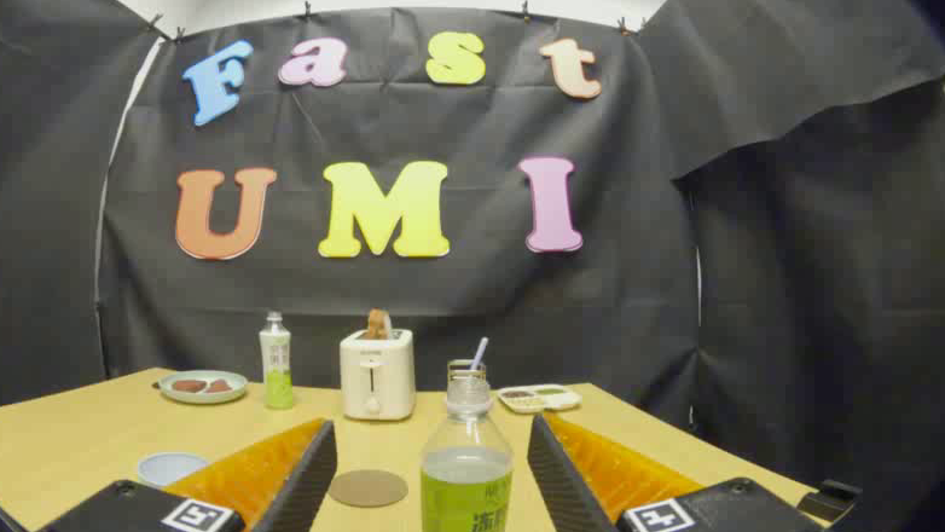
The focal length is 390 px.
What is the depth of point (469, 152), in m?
1.01
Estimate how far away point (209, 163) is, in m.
0.97
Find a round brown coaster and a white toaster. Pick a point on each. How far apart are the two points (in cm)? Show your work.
Round brown coaster: at (367, 487), depth: about 38.3 cm
White toaster: at (377, 374), depth: about 65.9 cm
Difference in the image plane: about 8.5 cm
Depth difference = 65.9 - 38.3 = 27.6 cm
Total distance = sqrt(difference in the image plane^2 + depth difference^2) = sqrt(8.5^2 + 27.6^2) = 28.9 cm
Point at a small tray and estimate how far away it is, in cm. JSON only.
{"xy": [539, 397], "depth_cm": 73.7}
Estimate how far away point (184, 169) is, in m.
0.96
